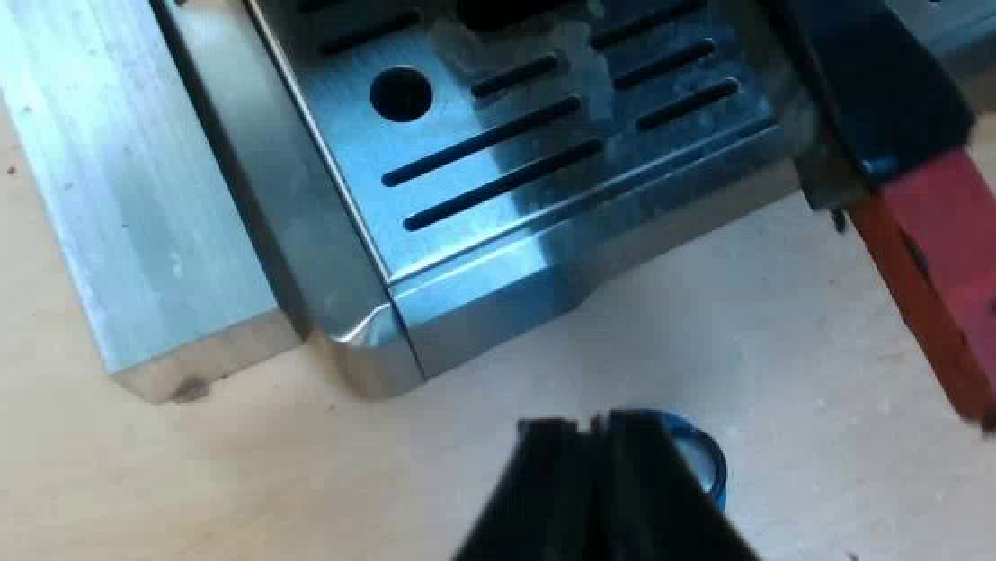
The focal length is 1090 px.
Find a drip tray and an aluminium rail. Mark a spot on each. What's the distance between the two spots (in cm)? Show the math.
Drip tray: pixel (536, 141), depth ≈ 33.8 cm
Aluminium rail: pixel (105, 159), depth ≈ 32.9 cm
Gap in the image plane ≈ 12.9 cm
Depth gap = 33.8 − 32.9 = 0.9 cm
Distance = √(gap in the image plane² + depth gap²) = √(12.9² + 0.9²) = 12.9 cm
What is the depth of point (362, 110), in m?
0.335
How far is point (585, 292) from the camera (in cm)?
36.6
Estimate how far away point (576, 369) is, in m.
0.377
